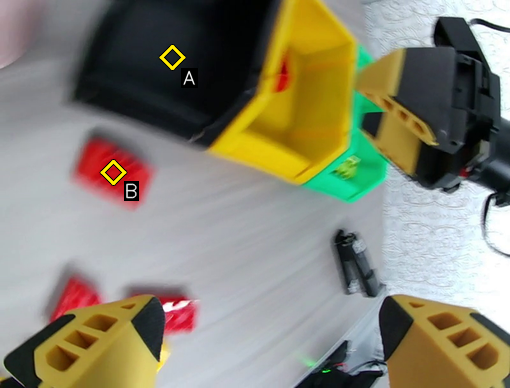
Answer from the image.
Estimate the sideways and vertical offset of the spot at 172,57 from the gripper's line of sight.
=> 8.0 centimeters to the left, 9.2 centimeters up
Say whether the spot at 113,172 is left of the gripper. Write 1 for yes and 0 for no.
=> 1
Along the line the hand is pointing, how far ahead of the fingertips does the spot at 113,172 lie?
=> 9.7 centimeters
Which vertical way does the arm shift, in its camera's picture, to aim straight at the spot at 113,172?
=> up
